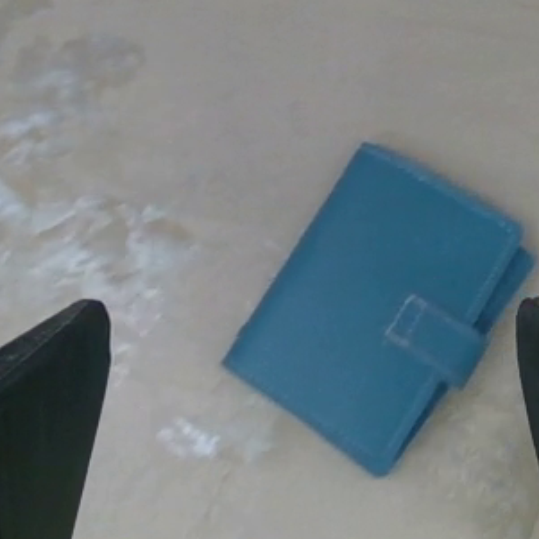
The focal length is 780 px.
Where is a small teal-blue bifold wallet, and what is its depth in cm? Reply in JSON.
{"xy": [407, 267], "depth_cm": 28.9}
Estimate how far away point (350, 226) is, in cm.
29.6
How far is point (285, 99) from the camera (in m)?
0.321
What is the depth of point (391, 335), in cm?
28.5
